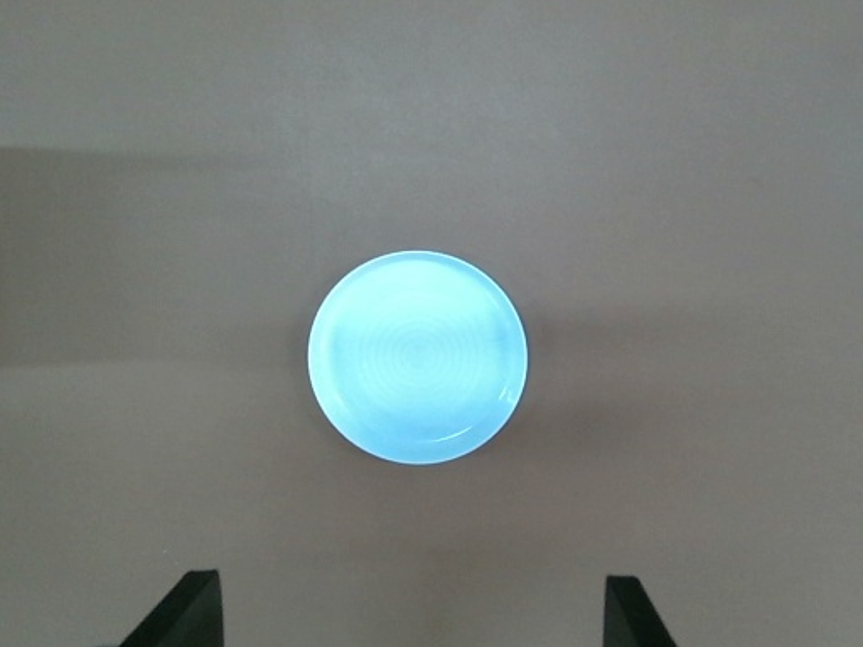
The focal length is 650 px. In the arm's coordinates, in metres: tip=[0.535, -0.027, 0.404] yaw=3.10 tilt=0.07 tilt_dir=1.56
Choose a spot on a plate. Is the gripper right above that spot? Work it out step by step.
Plate: at (418, 356)
Going straight down, the gripper lands at: (444, 336)
Offset right in the picture ≈ -0.022 m
Offset up in the picture ≈ -0.018 m
Picture right, in the arm's axes = (cos(yaw), sin(yaw)) = (cos(3.10), sin(3.10)) = (-0.999, 0.042)
Picture up, in the arm's axes = (-sin(yaw), cos(yaw)) = (-0.042, -0.999)
Move = offset right · picture right + offset up · picture up = -0.022 · (-0.999, 0.042) + (-0.018) · (-0.042, -0.999) = (0.023, 0.017) m
New position = tip + move = (0.535, -0.027) + (0.023, 0.017) = (0.558, -0.010) m
Distance to move = √(0.023² + 0.017²) = 0.029 m
Lined up (within 0.02 m)? 0.029 ≥ 0.02, so no
